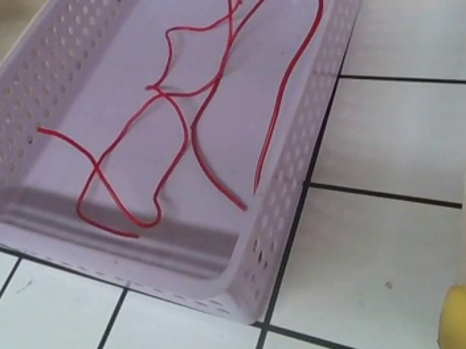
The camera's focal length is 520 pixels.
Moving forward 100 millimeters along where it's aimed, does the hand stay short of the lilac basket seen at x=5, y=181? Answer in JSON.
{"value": true}
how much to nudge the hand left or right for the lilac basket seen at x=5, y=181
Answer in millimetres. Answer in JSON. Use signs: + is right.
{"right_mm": -146}
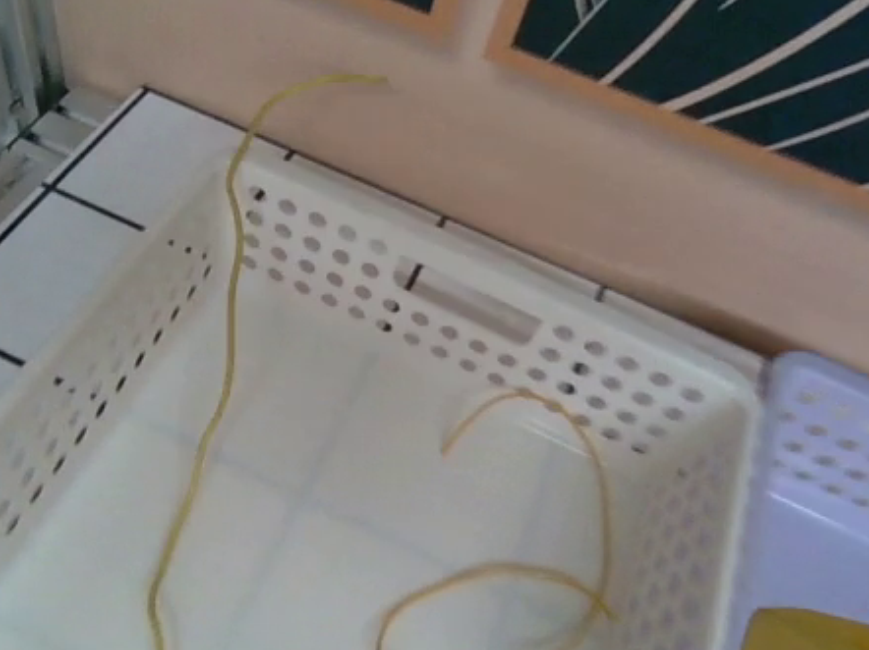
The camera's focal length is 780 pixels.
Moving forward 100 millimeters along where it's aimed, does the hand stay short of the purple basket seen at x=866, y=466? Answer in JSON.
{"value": true}
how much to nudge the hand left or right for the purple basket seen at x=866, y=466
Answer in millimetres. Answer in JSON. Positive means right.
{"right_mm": 231}
